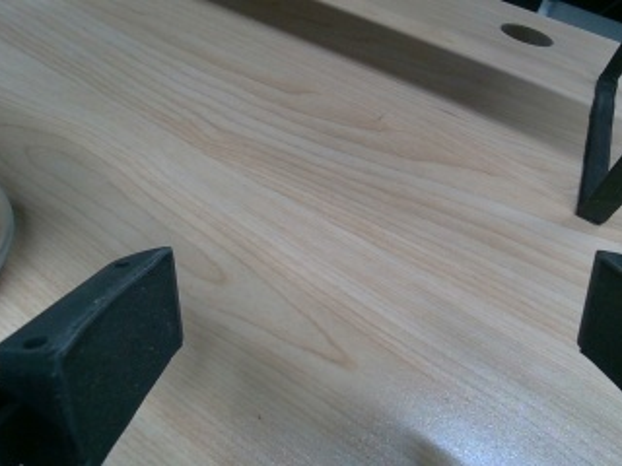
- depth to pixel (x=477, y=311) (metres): 0.18
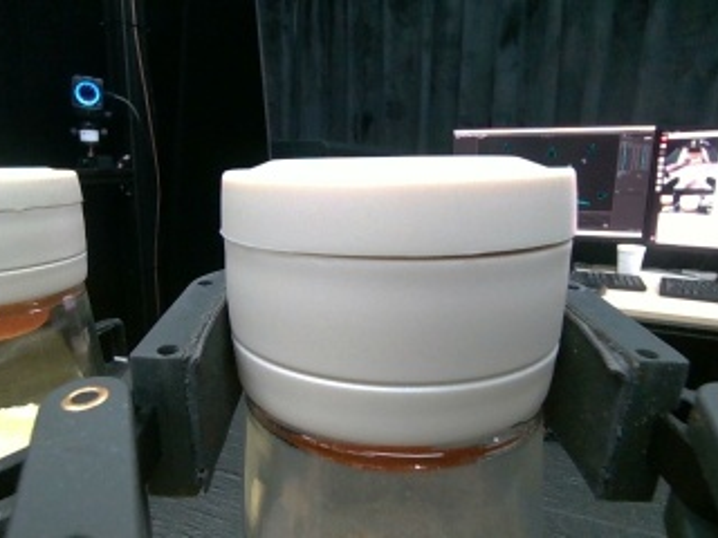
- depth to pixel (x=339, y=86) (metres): 2.44
